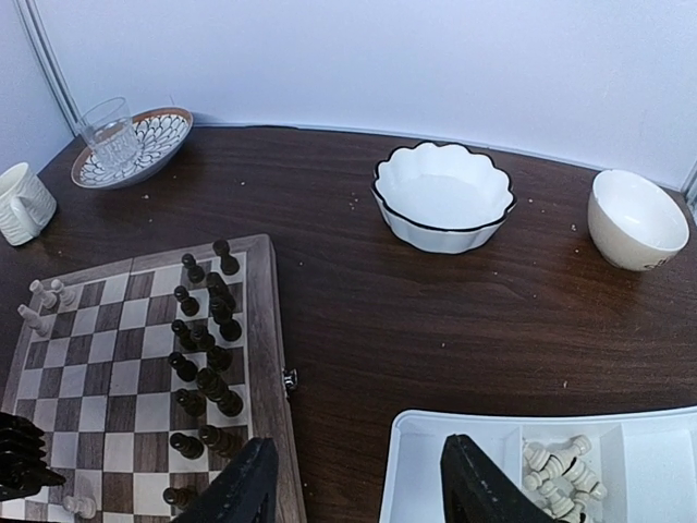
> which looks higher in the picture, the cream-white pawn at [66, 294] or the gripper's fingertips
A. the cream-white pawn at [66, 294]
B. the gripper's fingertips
A
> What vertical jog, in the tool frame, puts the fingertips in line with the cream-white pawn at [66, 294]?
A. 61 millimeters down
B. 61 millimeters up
A
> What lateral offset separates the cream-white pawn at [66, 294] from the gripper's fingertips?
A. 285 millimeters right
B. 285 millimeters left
B
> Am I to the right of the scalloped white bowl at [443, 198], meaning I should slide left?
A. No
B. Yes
A
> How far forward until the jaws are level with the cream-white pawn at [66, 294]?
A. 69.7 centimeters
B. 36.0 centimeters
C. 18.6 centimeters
C
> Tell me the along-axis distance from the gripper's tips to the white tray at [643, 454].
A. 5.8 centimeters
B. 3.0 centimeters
A
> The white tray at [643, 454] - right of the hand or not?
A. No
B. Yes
B
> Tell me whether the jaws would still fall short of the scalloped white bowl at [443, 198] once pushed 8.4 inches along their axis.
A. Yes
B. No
A
